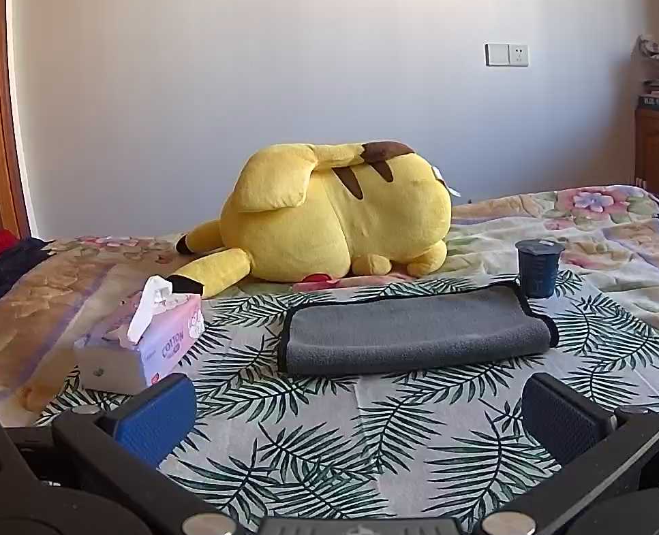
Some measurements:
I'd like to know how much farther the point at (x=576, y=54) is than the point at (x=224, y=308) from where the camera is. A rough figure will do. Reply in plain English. Depth-wise, the point at (x=576, y=54) exceeds the point at (x=224, y=308) by 39 in.
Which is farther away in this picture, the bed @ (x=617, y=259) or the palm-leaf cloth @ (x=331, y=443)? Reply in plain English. Of the pair the bed @ (x=617, y=259) and the palm-leaf cloth @ (x=331, y=443), the one farther out is the bed.
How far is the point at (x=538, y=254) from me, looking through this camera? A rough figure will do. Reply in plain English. The point at (x=538, y=254) has a depth from the camera of 24 in.
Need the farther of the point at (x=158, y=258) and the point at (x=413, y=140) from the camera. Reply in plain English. Between the point at (x=413, y=140) and the point at (x=158, y=258), the one that lies farther from the camera is the point at (x=413, y=140).
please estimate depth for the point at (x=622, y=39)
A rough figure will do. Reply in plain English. The point at (x=622, y=39) sits 65 in from the camera.
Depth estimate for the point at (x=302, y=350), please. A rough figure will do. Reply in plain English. The z-distance from the camera to the point at (x=302, y=350) is 20 in.
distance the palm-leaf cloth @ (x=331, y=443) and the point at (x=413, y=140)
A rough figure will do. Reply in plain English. The palm-leaf cloth @ (x=331, y=443) and the point at (x=413, y=140) are 60 in apart.
